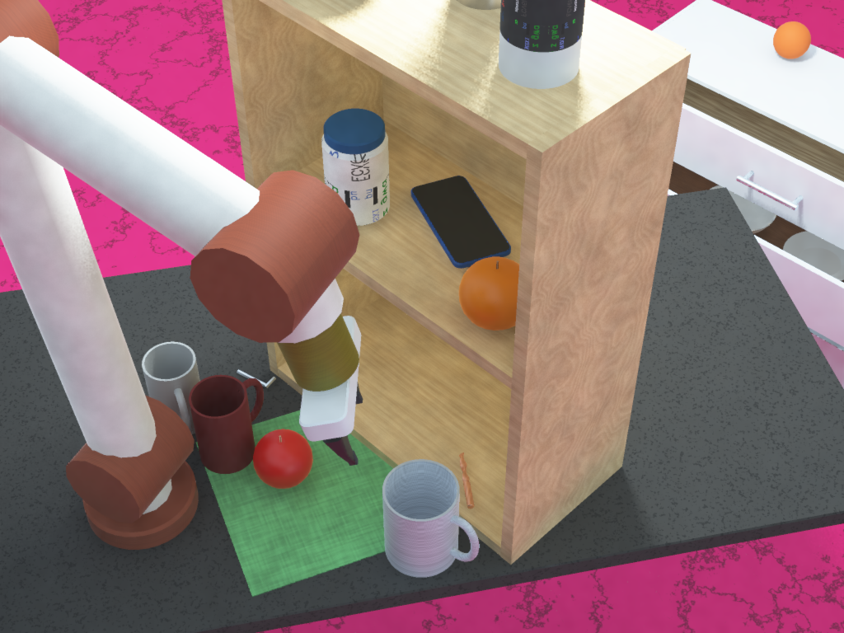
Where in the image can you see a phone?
(460, 221)

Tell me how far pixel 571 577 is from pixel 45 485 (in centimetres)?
112.9

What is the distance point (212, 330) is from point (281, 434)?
0.287 meters

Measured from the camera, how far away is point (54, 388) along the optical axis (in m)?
1.799

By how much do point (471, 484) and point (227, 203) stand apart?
650mm

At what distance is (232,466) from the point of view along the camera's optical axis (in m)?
1.684

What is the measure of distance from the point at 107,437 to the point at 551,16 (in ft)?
2.353

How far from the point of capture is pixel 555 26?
116.1 centimetres

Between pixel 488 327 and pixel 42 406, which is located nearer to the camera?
pixel 488 327

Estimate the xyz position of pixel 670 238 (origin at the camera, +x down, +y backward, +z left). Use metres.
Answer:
(-0.119, -2.007, -0.381)

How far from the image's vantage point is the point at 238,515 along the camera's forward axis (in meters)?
1.646

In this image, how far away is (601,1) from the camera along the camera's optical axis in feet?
12.674

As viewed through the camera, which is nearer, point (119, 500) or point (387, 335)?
point (119, 500)

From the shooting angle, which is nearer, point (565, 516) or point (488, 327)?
point (488, 327)

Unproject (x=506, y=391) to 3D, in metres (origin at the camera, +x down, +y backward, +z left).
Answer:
(0.102, -1.767, -0.114)

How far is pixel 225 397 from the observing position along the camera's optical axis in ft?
5.545

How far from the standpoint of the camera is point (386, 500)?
1519 millimetres

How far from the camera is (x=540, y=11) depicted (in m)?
1.150
